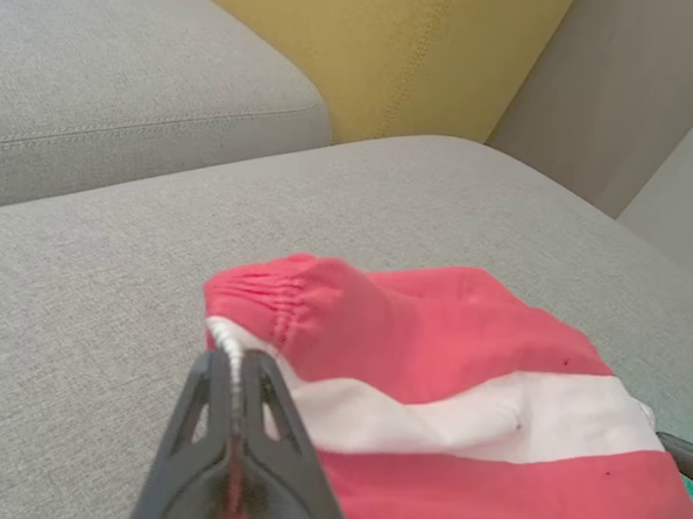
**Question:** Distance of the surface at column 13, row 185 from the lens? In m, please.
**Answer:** The camera is 0.419 metres from the surface at column 13, row 185.

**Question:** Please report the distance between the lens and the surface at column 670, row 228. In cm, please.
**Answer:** Looks like 109.5 centimetres.

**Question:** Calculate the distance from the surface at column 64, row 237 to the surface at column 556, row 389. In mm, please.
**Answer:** I get 254 millimetres.

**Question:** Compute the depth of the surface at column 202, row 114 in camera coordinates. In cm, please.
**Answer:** About 55.9 centimetres from the camera.

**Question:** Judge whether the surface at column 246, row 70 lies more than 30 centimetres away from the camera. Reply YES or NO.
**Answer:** YES

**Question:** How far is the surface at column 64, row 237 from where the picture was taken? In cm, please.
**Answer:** The camera is 29.7 centimetres from the surface at column 64, row 237.

